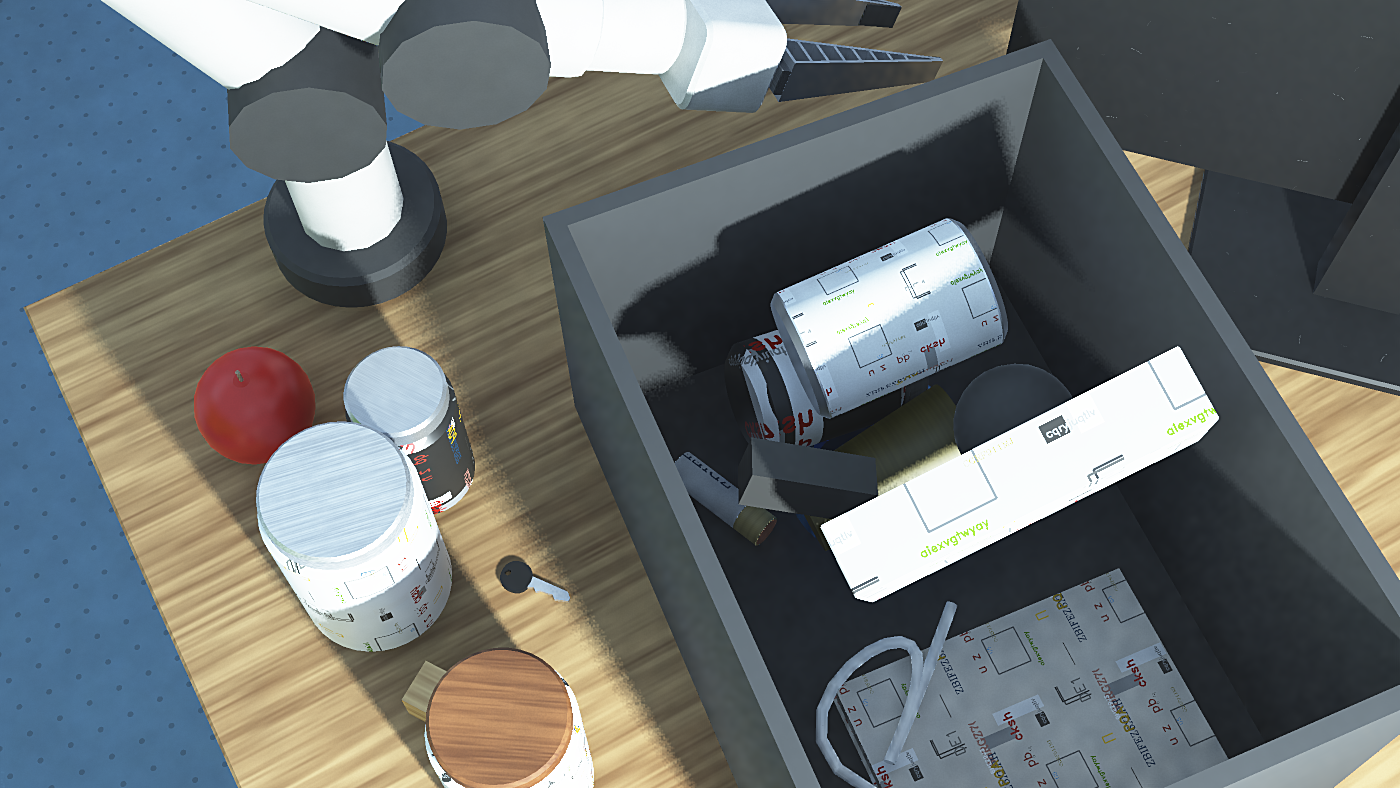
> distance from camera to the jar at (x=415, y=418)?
96.8 centimetres
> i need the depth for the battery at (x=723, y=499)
104.2 centimetres
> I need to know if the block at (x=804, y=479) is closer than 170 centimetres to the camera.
Yes
